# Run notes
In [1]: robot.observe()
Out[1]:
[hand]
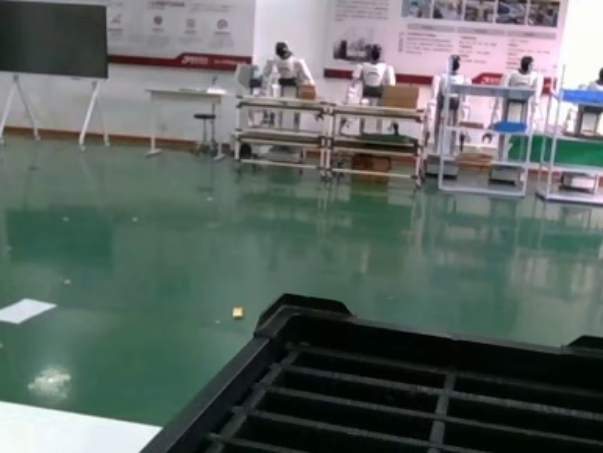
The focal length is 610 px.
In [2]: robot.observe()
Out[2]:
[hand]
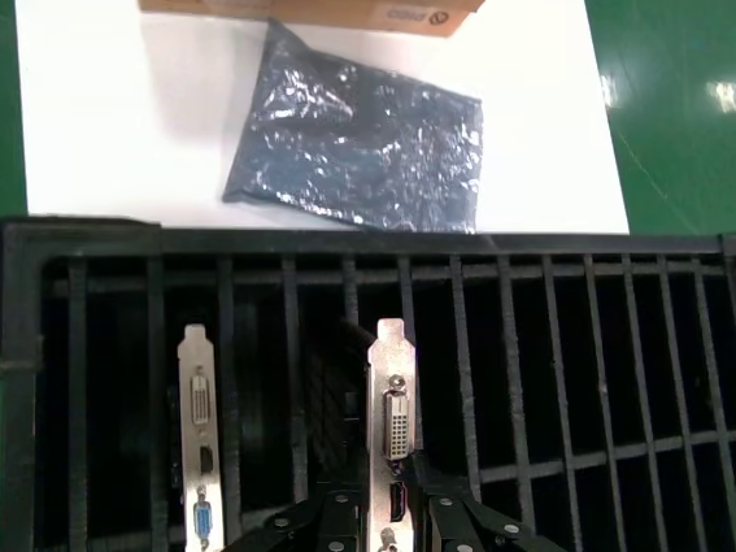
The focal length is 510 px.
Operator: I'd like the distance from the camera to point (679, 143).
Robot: roughly 1.6 m
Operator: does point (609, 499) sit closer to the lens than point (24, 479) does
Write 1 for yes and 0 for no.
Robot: 0
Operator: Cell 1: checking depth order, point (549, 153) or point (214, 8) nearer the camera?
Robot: point (549, 153)
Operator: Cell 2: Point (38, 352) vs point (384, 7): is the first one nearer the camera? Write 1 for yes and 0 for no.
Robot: 1
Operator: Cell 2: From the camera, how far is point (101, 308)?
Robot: roughly 0.3 m
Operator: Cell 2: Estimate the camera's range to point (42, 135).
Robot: roughly 0.4 m
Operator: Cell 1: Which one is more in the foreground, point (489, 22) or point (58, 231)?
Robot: point (58, 231)
